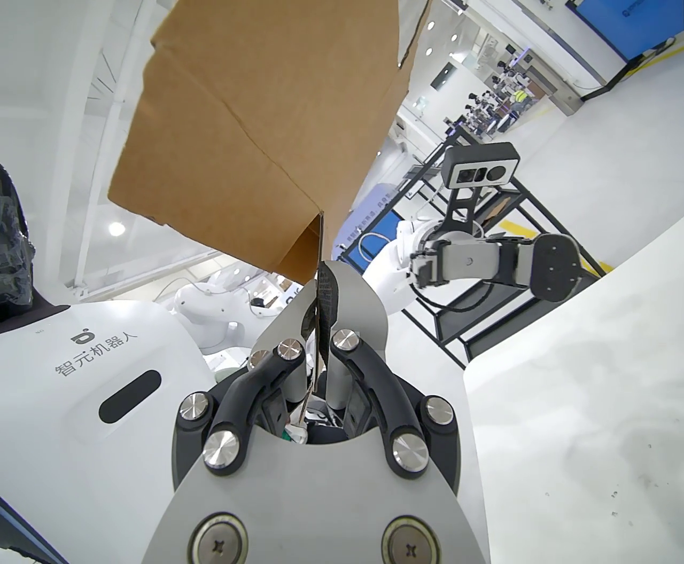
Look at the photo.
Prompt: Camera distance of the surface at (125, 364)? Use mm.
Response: Around 265 millimetres

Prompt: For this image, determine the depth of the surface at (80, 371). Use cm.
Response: Around 23.4 centimetres

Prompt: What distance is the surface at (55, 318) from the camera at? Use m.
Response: Around 0.286 metres

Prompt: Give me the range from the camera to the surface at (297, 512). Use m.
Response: Around 0.047 metres

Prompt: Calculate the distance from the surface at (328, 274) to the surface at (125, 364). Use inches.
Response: Around 11.1 inches

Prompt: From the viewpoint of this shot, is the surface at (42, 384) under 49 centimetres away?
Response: Yes

